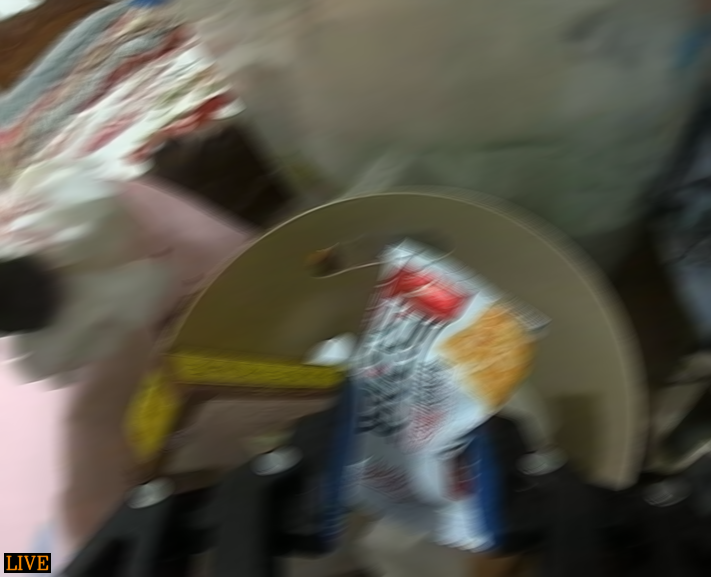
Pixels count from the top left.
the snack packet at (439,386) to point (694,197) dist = 38.6 cm.
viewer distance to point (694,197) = 30.4 cm.
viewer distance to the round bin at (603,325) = 14.3 cm.
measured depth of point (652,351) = 31.7 cm.
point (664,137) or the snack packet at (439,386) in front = The snack packet at (439,386).
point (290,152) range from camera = 35.9 cm.
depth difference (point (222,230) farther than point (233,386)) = 33.9 cm.
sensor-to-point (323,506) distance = 6.8 cm.
